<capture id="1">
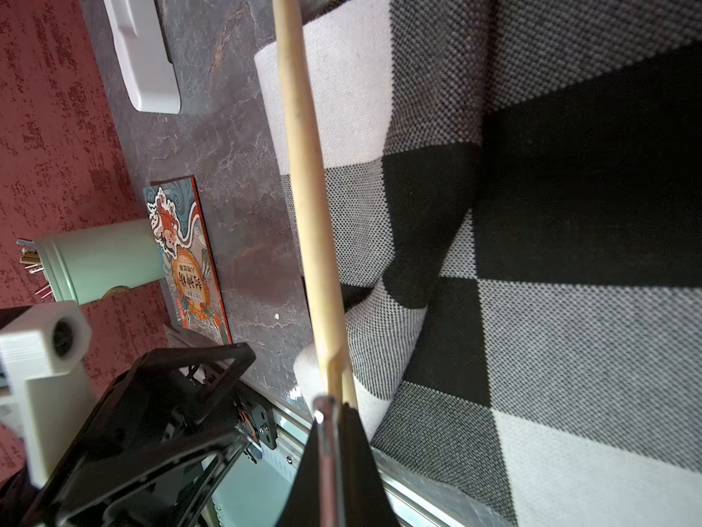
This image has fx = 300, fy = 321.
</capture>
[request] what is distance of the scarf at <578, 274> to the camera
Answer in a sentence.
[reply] I'd estimate 13.3 centimetres.
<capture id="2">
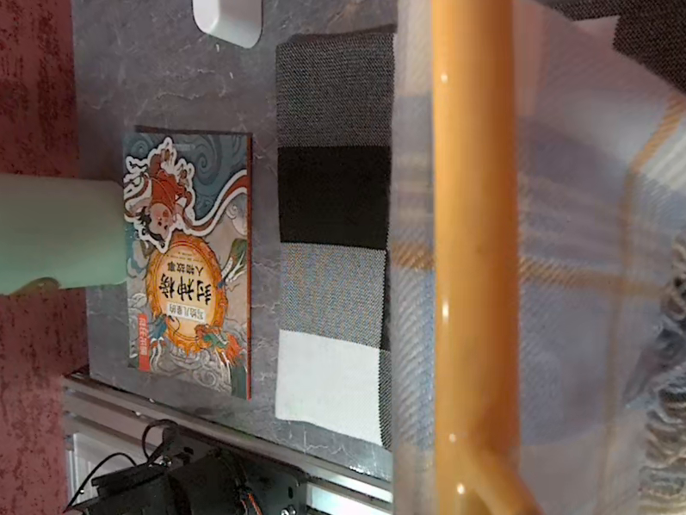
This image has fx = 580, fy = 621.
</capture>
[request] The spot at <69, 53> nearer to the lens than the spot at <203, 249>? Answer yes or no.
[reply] no
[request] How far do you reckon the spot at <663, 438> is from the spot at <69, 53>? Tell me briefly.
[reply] roughly 77.4 centimetres
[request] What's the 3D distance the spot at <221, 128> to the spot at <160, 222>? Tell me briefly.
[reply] Best guess: 11.7 centimetres.
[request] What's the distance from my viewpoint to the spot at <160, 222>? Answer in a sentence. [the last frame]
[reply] I'd estimate 64.1 centimetres.
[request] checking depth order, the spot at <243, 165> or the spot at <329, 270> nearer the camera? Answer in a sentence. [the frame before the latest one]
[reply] That would be the spot at <329, 270>.
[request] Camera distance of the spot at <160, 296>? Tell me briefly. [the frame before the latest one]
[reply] Somewhere near 63.4 centimetres.
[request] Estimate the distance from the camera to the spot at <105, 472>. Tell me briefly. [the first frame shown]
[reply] Roughly 14.0 centimetres.
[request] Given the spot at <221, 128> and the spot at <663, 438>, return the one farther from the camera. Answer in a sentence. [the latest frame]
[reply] I'd go with the spot at <221, 128>.
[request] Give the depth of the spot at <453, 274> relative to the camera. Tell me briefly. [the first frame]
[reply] Somewhere near 16.8 centimetres.
